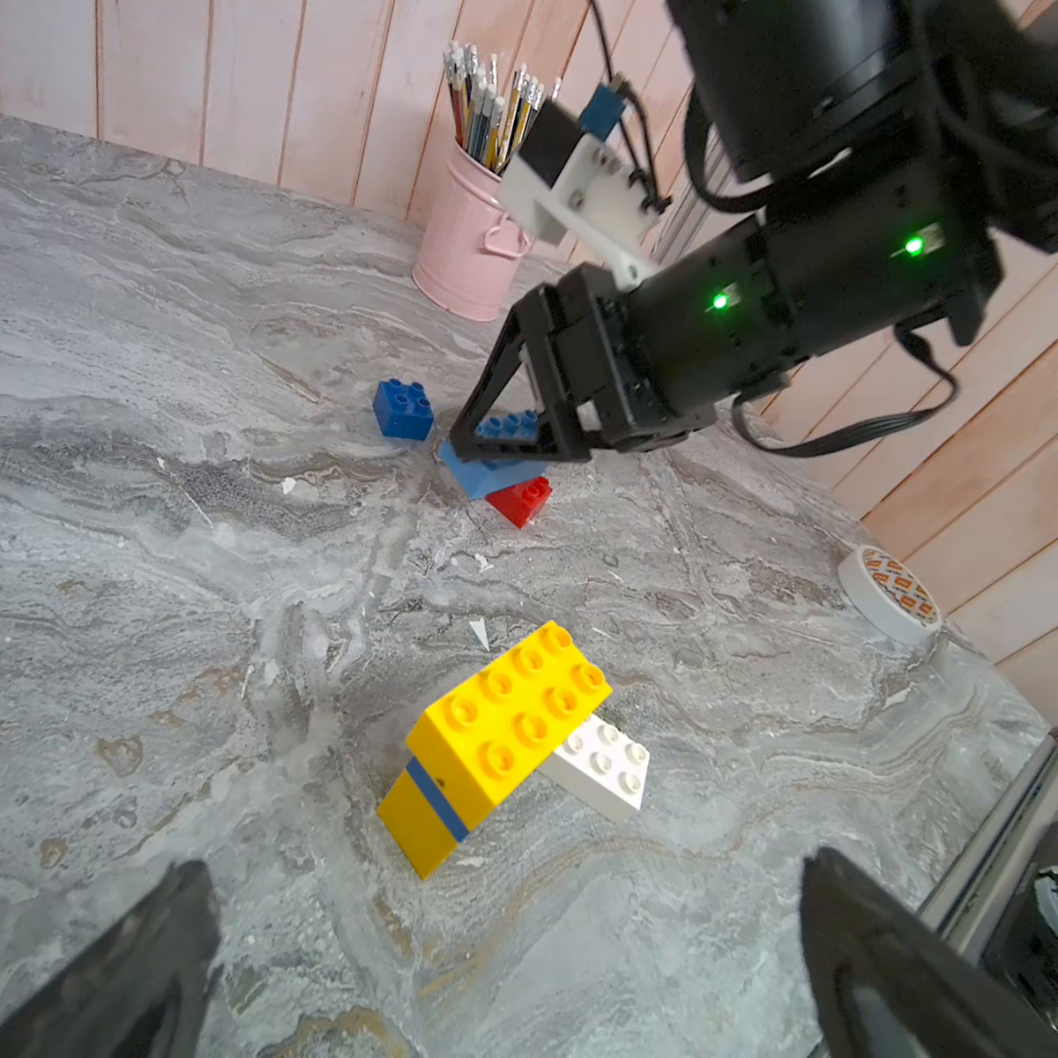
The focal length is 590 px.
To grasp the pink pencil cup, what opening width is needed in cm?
8.8 cm
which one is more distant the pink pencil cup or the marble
the pink pencil cup
